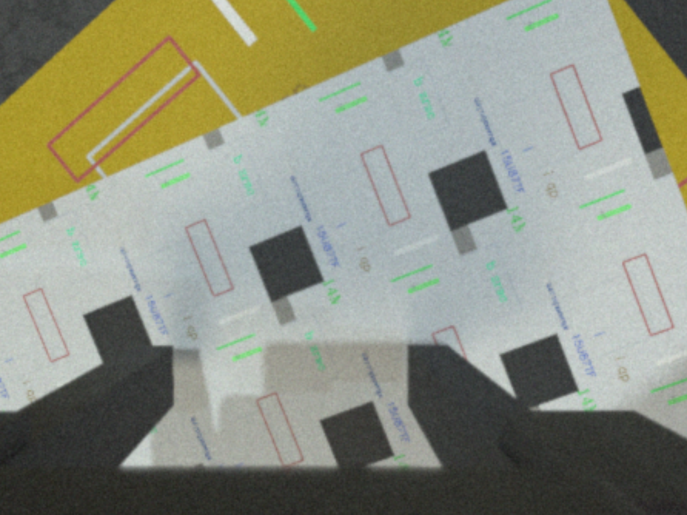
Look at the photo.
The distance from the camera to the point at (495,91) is 0.151 m.
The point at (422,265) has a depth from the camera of 0.154 m.
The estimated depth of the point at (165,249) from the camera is 0.152 m.
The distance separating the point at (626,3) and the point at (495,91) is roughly 0.056 m.
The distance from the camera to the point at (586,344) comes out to 0.157 m.
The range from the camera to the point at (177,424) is 0.156 m.
